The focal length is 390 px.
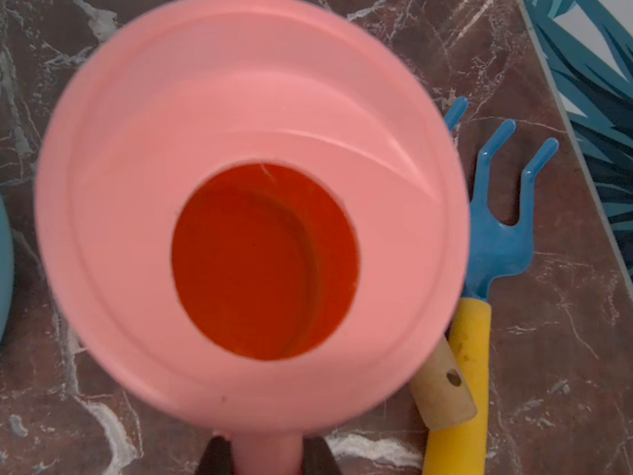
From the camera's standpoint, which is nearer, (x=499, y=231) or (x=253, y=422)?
(x=253, y=422)

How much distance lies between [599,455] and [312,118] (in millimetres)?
249

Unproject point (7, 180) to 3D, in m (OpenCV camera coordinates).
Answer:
(-0.153, -0.026, 0.173)

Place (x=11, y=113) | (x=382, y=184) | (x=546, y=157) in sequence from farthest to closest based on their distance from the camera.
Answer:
(x=546, y=157)
(x=11, y=113)
(x=382, y=184)

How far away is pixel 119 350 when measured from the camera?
0.211 ft

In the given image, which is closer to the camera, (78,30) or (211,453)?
(211,453)

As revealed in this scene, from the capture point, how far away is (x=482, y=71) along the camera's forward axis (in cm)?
29.2

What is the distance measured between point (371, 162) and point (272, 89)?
2.8 centimetres

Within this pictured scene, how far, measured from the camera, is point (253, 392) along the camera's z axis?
0.233 ft

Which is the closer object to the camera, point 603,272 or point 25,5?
point 25,5

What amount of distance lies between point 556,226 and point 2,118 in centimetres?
32.9

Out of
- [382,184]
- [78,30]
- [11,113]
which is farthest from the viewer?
[78,30]

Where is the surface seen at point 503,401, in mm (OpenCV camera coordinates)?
(98, 82, 224)

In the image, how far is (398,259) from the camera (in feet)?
0.29

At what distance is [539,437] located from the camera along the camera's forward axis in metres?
0.22

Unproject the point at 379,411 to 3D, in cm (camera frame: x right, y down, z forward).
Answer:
(3.0, 8.1, 20.1)

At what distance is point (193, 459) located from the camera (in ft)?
0.55

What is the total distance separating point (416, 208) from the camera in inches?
3.60

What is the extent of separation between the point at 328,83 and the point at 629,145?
0.34 meters

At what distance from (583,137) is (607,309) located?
6.68 inches

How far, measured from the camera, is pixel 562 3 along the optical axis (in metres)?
0.37

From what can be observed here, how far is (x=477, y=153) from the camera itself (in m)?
0.27

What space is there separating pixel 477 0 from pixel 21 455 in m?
0.39
